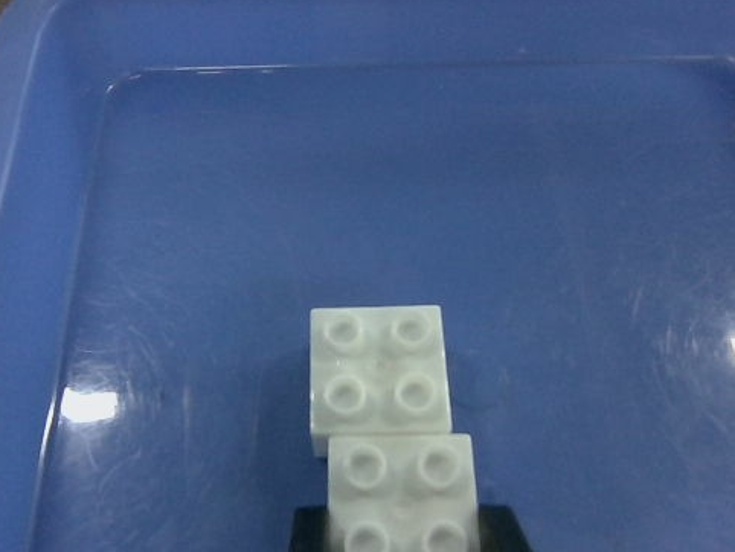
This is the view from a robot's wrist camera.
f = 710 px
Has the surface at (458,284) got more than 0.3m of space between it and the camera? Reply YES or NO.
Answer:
NO
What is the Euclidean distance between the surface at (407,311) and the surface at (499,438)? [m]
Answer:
Approx. 0.040m
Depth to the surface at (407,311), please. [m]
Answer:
Approx. 0.172m
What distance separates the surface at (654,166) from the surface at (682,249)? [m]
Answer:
Approx. 0.031m
